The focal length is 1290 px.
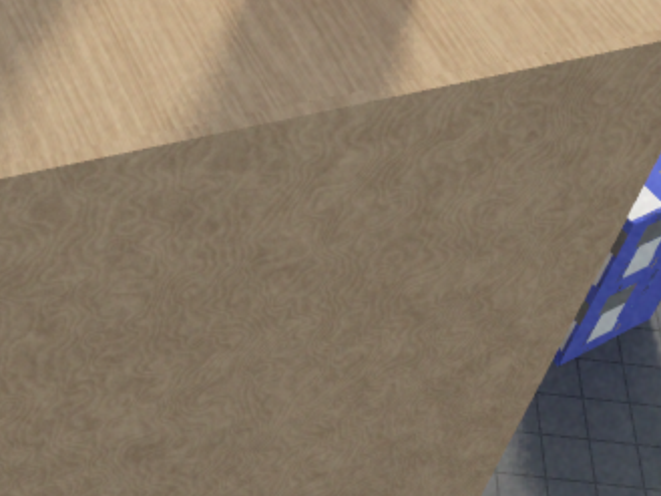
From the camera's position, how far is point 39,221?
45.2 centimetres

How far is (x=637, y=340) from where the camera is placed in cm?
106.6

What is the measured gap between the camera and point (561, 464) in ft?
3.207

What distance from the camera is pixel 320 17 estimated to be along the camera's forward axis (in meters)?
0.507

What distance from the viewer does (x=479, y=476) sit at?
81.9 cm

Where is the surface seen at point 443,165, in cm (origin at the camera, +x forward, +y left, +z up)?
(53.4, -4.6, 3.4)

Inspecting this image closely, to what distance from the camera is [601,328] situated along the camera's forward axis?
3.371 feet

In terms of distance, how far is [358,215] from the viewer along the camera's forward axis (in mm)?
536

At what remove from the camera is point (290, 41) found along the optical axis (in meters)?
0.495

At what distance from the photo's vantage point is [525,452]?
3.210 feet
